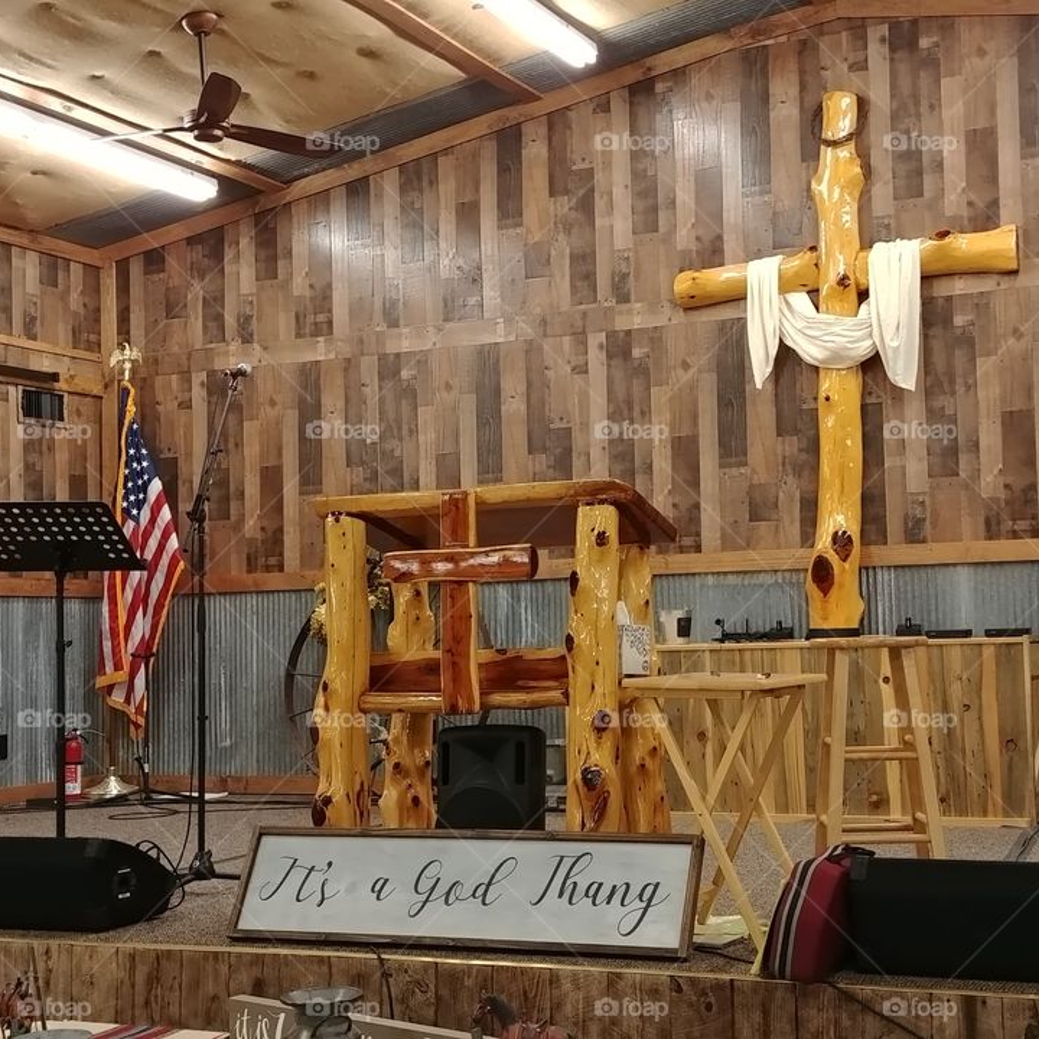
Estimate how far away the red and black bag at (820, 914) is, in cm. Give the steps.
Endpoints: (836, 845), (803, 983)
Real size ≈ 32.9 cm
Size in pixels = √((836 - 803)² + (983 - 845)²) = 142 px
Focal length ≈ 1390 px
Distance from the camera = focal length · real size / size in pixels = 1390 · 32.9 / 142 = 322.0 cm
